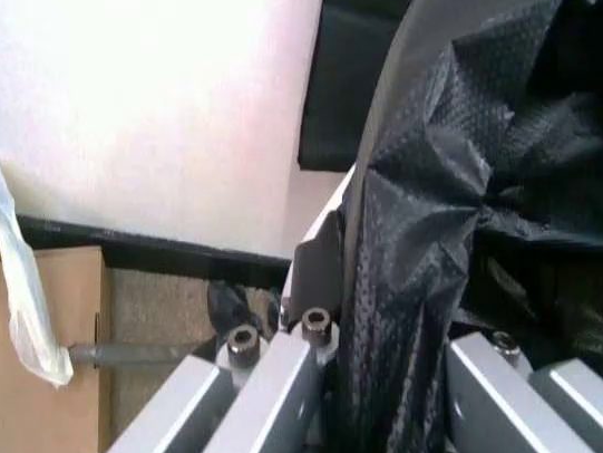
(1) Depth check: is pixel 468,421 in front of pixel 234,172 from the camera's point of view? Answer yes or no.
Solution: yes
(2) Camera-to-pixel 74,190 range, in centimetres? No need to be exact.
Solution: 42 cm
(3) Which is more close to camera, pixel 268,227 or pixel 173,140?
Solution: pixel 173,140
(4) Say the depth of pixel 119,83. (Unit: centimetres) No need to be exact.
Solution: 34 cm
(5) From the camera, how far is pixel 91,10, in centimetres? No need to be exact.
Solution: 30 cm
